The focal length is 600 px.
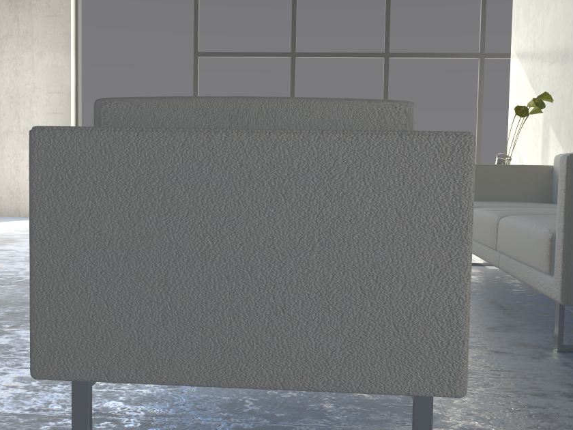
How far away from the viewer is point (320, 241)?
39.3 inches

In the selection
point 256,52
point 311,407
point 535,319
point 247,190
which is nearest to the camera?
point 247,190

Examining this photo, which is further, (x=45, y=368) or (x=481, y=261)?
(x=481, y=261)

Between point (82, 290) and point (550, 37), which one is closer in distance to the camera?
point (82, 290)

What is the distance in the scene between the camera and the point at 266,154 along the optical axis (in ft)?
3.26

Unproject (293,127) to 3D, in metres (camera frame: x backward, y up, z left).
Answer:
(-1.05, 0.15, -0.01)

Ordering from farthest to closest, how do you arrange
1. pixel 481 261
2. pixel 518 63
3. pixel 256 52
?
pixel 256 52 → pixel 518 63 → pixel 481 261

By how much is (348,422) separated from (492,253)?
145 centimetres

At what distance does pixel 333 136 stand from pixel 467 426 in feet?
2.31

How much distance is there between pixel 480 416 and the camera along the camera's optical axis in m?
1.32

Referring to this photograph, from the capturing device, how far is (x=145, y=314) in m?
1.03

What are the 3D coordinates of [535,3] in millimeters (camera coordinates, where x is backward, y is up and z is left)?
(-4504, 1581, -1866)

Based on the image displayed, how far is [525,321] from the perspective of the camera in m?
2.20

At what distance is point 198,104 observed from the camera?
1062mm

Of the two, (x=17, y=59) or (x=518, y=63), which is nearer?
(x=518, y=63)

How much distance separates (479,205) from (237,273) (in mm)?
2261

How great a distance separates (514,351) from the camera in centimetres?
181

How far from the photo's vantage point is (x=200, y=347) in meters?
1.02

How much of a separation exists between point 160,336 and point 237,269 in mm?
175

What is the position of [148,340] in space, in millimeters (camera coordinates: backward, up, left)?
(-1030, -212, 234)

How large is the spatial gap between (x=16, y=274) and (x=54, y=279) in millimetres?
2167

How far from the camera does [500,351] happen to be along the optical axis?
1.82m

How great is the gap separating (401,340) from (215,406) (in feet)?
1.78
